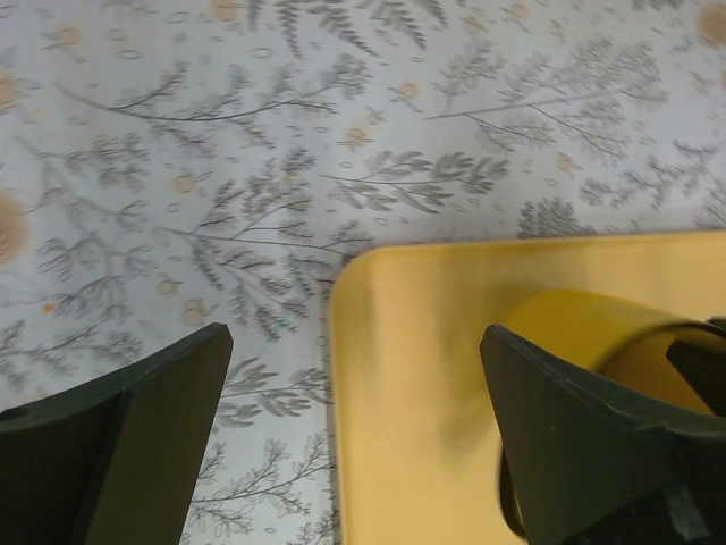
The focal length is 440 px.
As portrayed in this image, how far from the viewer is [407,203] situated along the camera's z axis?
0.253 m

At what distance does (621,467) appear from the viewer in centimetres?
7.1

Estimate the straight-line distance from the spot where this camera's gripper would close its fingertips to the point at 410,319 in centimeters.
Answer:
10.6

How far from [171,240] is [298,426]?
0.120 m

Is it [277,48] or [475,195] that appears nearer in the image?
[277,48]

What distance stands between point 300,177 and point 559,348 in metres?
0.155

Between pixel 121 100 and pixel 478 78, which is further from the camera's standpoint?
pixel 478 78

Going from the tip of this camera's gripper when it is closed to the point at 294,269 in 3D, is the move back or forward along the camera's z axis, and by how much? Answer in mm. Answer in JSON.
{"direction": "forward", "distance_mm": 91}

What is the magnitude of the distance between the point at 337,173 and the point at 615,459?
7.94 inches

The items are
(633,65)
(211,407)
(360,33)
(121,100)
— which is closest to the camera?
(211,407)

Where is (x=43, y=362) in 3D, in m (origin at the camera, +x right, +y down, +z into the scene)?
(-0.160, 0.042, 0.216)

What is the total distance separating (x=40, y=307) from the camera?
0.216 metres

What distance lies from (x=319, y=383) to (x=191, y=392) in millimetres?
133

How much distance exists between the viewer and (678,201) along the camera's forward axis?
29.0cm

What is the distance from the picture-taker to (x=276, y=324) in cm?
23.9

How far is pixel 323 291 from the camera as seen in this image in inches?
9.61

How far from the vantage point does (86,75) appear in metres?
0.218

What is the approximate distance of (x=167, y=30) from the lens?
22.5cm

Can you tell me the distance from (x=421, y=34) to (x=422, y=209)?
0.101 meters

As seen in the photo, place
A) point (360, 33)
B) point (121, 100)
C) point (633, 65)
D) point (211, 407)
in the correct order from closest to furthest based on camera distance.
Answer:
1. point (211, 407)
2. point (121, 100)
3. point (360, 33)
4. point (633, 65)

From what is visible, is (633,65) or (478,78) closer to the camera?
(478,78)

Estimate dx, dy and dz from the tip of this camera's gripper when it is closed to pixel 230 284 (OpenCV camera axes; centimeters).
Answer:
(-6.8, -1.6, 8.5)

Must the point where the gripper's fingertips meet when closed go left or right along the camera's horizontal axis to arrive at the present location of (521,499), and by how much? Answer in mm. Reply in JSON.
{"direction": "right", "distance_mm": 45}

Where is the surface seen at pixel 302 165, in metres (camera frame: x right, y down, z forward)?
(-0.035, -0.062, 0.240)

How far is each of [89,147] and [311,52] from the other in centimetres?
12.5

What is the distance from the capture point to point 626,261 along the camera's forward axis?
0.917 feet

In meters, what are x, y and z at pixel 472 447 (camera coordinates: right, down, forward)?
(0.063, 0.100, 0.260)
